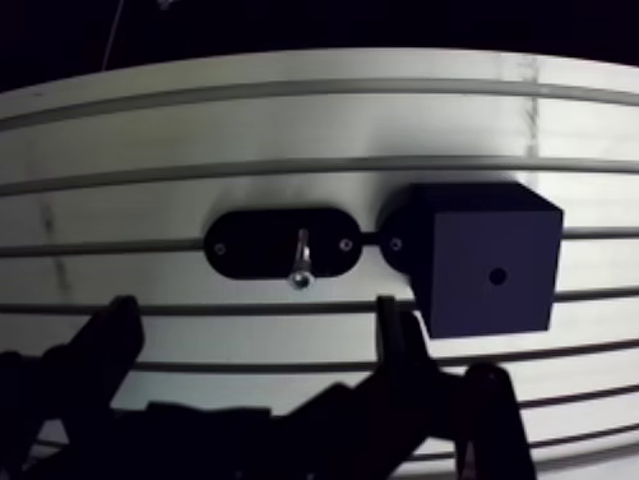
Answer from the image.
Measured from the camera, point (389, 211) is 32 centimeters away.
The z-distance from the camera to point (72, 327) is 36 centimeters.
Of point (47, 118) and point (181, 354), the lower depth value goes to point (47, 118).
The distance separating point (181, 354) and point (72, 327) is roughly 10 centimeters.
